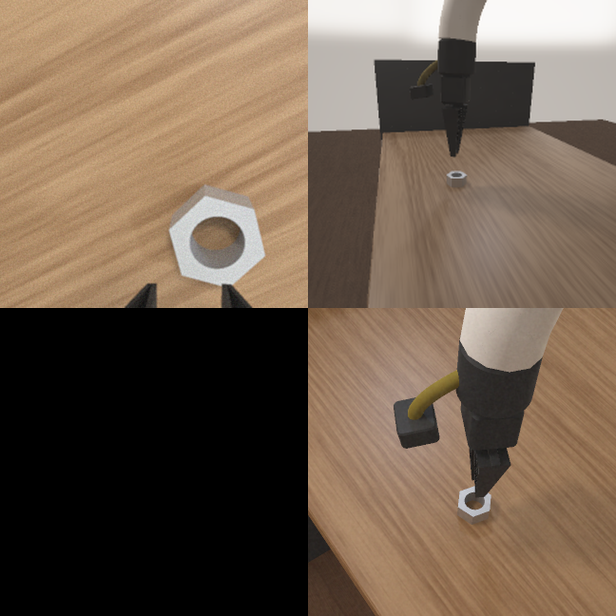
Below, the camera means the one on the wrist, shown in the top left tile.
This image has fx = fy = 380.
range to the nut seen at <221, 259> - 0.178 m.
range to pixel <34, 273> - 0.203 m.
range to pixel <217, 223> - 0.187 m.
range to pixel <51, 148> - 0.190 m.
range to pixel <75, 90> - 0.184 m.
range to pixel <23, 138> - 0.191 m.
